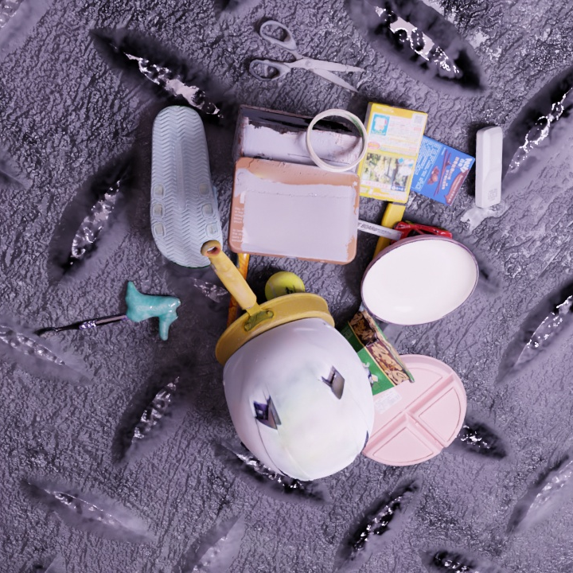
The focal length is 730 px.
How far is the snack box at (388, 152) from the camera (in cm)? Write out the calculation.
Endpoints: (398, 107), (379, 200)
Physical size ≈ 14.4 cm
Size in the image = √((398 - 379)² + (200 - 107)²) = 95 px
Distance = focal length × physical size / size in the image = 730 × 14.4 / 95 = 110.7 cm
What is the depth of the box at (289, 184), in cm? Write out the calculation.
Endpoints: (331, 109), (332, 263)
Physical size ≈ 22.0 cm
Size in the image = √((332 - 331)² + (263 - 109)²) = 154 px
Distance = focal length × physical size / size in the image = 730 × 22.0 / 154 = 104.3 cm
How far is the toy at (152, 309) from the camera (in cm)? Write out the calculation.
Endpoints: (124, 298), (177, 316)
Physical size ≈ 9.1 cm
Size in the image = √((177 - 124)² + (316 - 298)²) = 56 px
Distance = focal length × physical size / size in the image = 730 × 9.1 / 56 = 118.6 cm
